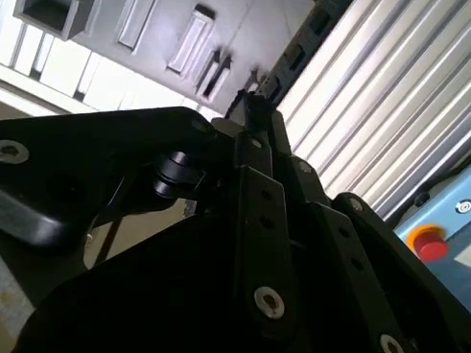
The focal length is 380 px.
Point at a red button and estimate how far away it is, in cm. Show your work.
Position in the image: (430, 245)
Edge pixels: (422, 232), (436, 259)
Size in pixels = √((436 − 422)² + (259 − 232)²) = 30 px
True size ≈ 2.9 cm
Depth = focal length × true size / size in pixels = 380 × 2.9 / 30 = 36.7 cm
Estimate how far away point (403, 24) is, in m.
0.314
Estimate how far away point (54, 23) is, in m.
0.272
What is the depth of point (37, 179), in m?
0.069
